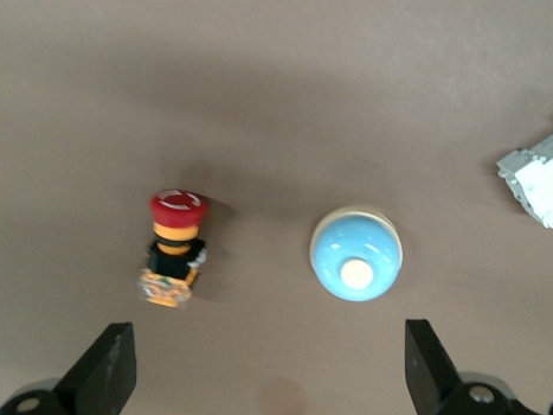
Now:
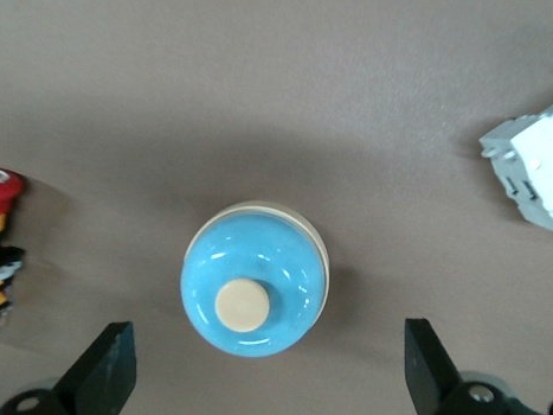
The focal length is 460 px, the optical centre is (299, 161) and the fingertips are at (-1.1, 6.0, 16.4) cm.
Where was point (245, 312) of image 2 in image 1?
[357, 277]
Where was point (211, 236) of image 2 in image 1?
[329, 232]
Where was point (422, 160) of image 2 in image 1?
[458, 177]
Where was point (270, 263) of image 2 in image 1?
[370, 249]
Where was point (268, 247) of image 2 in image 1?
[367, 239]
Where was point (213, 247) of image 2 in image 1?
[333, 239]
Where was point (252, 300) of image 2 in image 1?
[362, 271]
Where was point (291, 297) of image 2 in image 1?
[383, 267]
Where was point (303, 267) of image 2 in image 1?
[388, 249]
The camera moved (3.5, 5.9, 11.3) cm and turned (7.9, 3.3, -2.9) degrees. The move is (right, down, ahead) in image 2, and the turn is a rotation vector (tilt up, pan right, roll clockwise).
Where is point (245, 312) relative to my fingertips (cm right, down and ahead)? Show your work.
In image 1: (357, 277)
Lens distortion: small
Corrected for the turn = (357, 277) rotated by (-7.9, -3.3, 2.9) degrees = (324, 349)
Disparity in x = 324 − 245 = 79 px
Pixels from centre = 324 − 299 = 25 px
Depth = (focal length × move right − pixels from centre × move ahead) / disparity = (460 × 3.5 − 25 × 11.3) / 79 = (1610 − 282.5) / 79 = 1327.5 / 79 = 16.8 cm
Right of the camera = (x − centre x) × depth / focal length = (245 − 299) × 16.8 / 460 = -2.0 cm
Down from the camera = (y − centre y) × depth / focal length = (312 − 161) × 16.8 / 460 = 5.5 cm
From the fingertips = (right, down, depth) − fingertips = (-2.0, 5.5, 16.8) − (-1.1, 6.0, 16.4) = (-0.9, -0.5, 0.4) cm
Is that point where the fingertips would close? yes
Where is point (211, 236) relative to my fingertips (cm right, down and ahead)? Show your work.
In image 1: (329, 232)
Lens distortion: small
Corrected for the turn = (329, 232) rotated by (-7.9, -3.3, 2.9) degrees = (298, 299)
Disparity in x = 298 − 211 = 87 px
Pixels from centre = 298 − 299 = -1 px
Depth = (focal length × move right − pixels from centre × move ahead) / disparity = (460 × 3.5 − (-1) × 11.3) / 87 = (1610 − (-11.3)) / 87 = 1621.3 / 87 = 18.6 cm
Right of the camera = (x − centre x) × depth / focal length = (211 − 299) × 18.6 / 460 = -3.6 cm
Down from the camera = (y − centre y) × depth / focal length = (236 − 161) × 18.6 / 460 = 3.0 cm
From the fingertips = (right, down, depth) − fingertips = (-3.6, 3.0, 18.6) − (-1.1, 6.0, 16.4) = (-2.5, -3.0, 2.2) cm
Is that point where the fingertips would close? no
